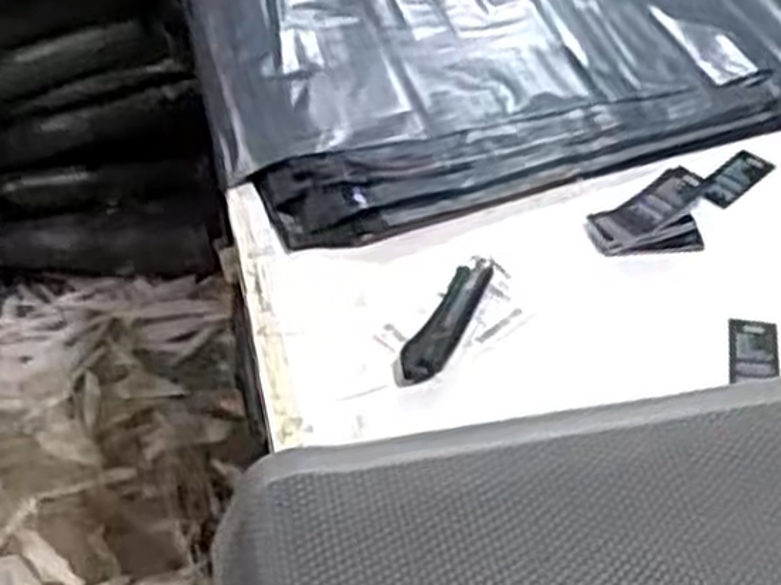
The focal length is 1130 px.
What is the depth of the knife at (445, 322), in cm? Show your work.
Edge pixels: (490, 260), (402, 385)
Actual span parallel to the image plane ≈ 12.3 cm
Apparent span = √((490 − 402)² + (385 − 260)²) = 153 px
Distance = focal length × actual span ÷ apparent span = 1130 × 12.3 ÷ 153 = 90.8 cm
